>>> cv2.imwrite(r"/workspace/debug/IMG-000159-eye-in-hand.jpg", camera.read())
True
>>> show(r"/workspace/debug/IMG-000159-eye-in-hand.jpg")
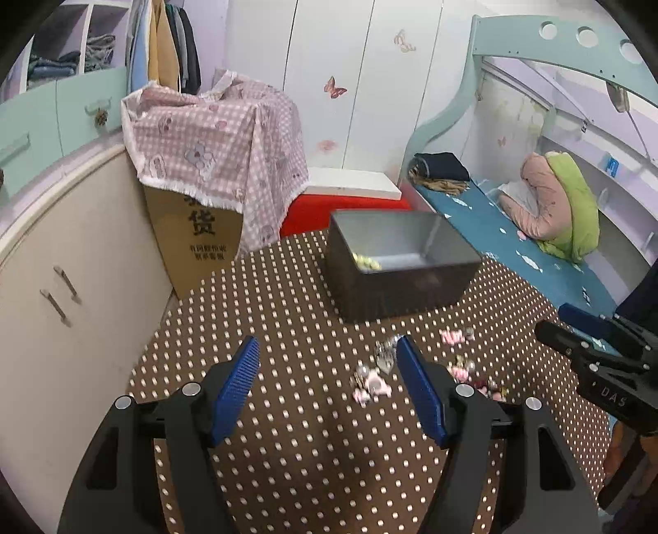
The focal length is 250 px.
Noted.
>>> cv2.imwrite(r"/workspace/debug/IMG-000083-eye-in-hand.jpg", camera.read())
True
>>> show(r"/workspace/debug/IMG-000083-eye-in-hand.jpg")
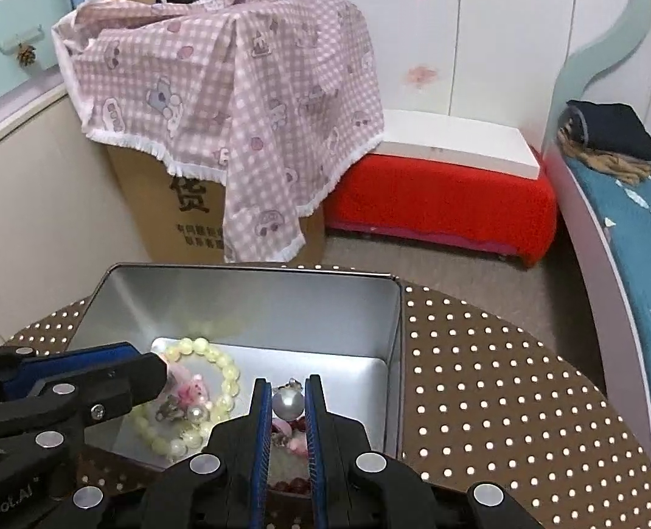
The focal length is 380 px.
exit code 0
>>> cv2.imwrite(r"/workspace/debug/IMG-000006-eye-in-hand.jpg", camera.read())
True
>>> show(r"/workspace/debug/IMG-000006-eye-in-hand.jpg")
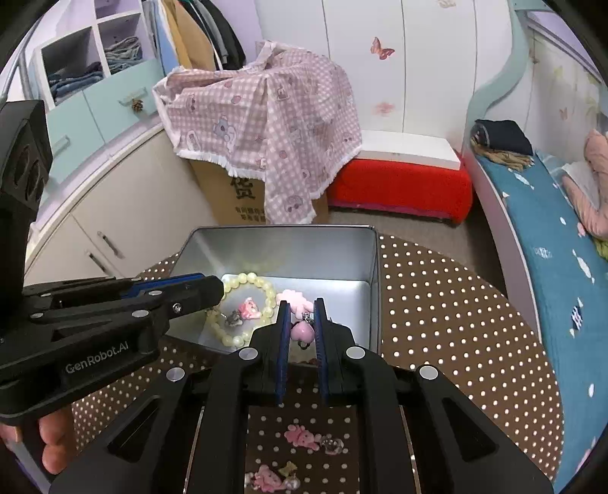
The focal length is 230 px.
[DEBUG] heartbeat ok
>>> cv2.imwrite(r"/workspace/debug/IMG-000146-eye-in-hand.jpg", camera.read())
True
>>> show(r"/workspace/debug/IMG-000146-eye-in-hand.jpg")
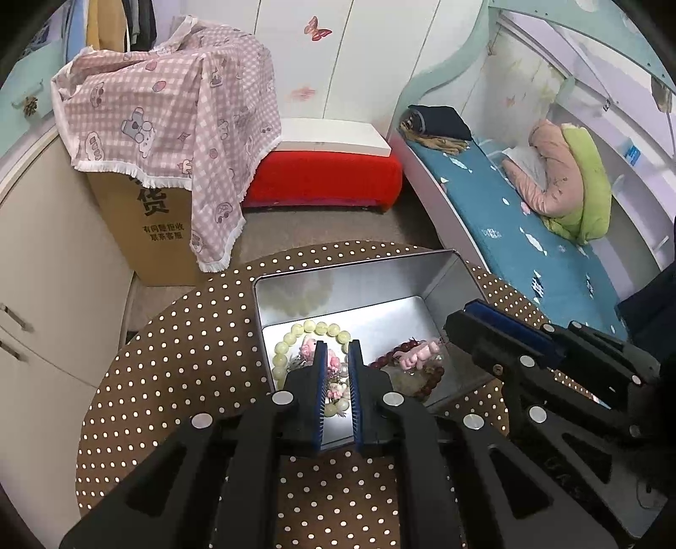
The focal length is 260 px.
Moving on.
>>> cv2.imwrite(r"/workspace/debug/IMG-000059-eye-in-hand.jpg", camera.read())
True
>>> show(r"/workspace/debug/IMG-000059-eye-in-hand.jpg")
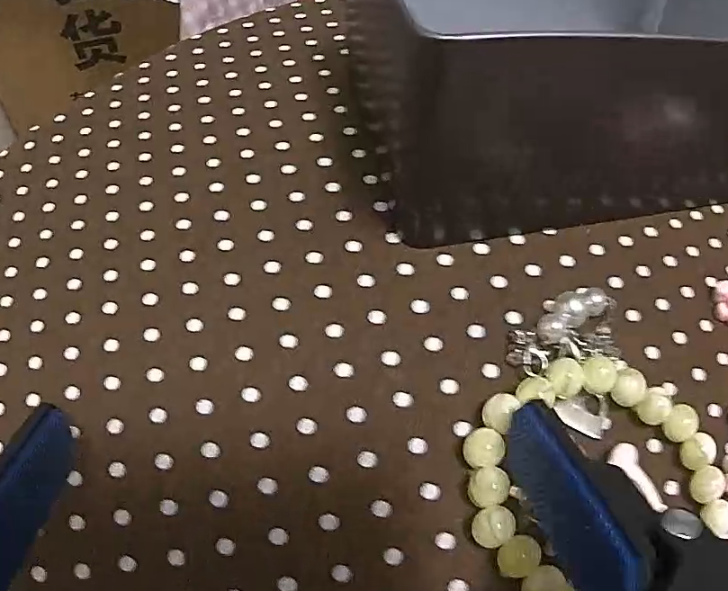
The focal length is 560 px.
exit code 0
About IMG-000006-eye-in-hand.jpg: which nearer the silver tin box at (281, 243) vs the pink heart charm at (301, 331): The pink heart charm
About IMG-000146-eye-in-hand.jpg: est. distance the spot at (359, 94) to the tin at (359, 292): 132.1 centimetres
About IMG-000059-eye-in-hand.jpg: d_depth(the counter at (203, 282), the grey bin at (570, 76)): 3.9 centimetres
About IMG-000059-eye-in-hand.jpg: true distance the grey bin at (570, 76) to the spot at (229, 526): 12.6 centimetres
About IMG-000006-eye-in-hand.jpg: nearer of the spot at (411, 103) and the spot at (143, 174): The spot at (143, 174)
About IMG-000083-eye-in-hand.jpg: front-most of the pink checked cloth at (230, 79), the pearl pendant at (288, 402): The pearl pendant
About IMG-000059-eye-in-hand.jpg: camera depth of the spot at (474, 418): 13.1 centimetres
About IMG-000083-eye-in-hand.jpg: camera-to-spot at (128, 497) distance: 6.2 centimetres
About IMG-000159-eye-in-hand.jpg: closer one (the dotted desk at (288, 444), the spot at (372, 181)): The dotted desk at (288, 444)
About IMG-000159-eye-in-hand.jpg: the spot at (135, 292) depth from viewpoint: 69.8 centimetres
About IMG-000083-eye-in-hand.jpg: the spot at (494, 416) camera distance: 17.5 centimetres
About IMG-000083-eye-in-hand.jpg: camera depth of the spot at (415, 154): 107.8 centimetres
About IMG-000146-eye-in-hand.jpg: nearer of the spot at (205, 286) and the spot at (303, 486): The spot at (303, 486)
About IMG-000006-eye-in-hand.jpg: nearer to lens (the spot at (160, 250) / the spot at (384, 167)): The spot at (160, 250)
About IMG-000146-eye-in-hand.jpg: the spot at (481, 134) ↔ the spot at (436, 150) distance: 58.6 centimetres
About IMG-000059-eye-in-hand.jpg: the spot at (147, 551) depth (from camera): 11.1 centimetres
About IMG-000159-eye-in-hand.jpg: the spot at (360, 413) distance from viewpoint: 17.5 centimetres
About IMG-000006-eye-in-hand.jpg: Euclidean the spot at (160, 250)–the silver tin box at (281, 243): 78.6 centimetres
